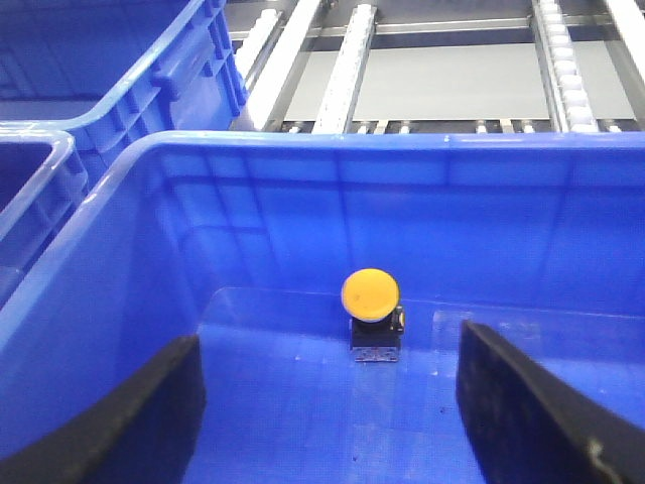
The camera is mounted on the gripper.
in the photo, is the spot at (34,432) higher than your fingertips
no
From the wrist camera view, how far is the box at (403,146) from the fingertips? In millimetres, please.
208 millimetres
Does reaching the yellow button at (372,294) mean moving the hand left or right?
right
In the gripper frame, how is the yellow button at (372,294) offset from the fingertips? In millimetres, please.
right 31 millimetres; down 84 millimetres; forward 195 millimetres
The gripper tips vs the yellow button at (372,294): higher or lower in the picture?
lower
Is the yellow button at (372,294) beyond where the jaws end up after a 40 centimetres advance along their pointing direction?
no
